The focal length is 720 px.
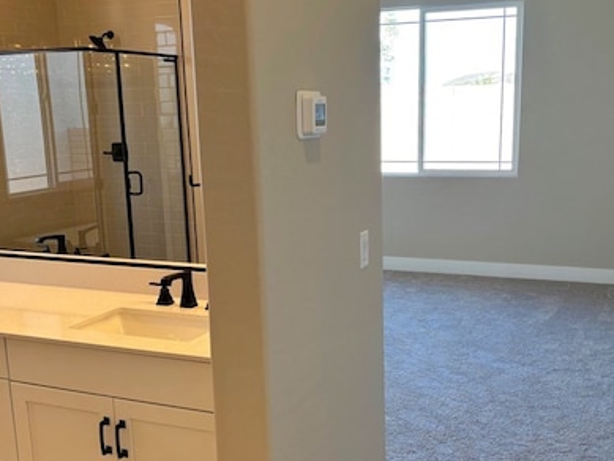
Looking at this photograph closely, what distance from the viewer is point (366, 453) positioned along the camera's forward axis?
88.3 inches

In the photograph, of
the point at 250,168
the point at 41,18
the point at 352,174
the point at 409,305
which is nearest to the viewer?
the point at 250,168

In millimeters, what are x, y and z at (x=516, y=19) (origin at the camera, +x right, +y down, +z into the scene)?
(1682, -1682, 5812)

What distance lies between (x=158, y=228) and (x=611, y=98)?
422cm

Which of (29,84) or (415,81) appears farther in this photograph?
(415,81)

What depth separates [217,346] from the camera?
5.34 feet

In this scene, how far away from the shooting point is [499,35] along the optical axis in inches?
234

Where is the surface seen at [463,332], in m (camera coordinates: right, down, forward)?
(1.03, 0.67, 4.67)

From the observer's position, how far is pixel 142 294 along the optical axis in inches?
105

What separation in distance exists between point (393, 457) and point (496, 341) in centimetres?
169

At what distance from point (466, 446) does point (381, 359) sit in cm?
107

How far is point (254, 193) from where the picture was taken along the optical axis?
152 centimetres

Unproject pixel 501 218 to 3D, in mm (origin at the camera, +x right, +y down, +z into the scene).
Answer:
(1654, -97, 6092)

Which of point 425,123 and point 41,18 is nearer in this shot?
point 41,18

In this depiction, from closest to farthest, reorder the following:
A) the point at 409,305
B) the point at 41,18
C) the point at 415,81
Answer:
the point at 41,18
the point at 409,305
the point at 415,81

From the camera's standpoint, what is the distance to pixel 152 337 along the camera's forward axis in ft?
7.94

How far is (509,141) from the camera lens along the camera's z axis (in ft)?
19.8

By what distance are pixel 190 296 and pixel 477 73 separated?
438 cm

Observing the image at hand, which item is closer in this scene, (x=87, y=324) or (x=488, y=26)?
(x=87, y=324)

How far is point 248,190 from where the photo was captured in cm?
152

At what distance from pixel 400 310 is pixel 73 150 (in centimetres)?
298

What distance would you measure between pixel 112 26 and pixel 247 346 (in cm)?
157

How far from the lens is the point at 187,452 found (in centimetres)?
197
